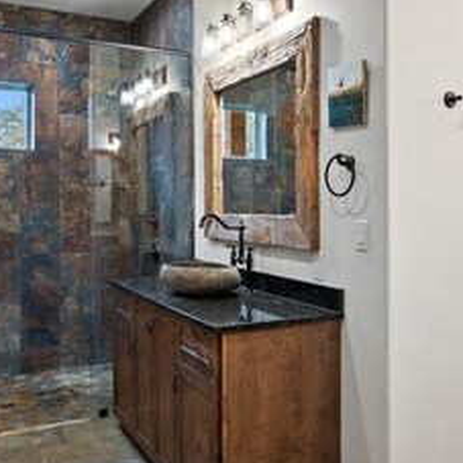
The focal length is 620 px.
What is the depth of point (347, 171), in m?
2.545
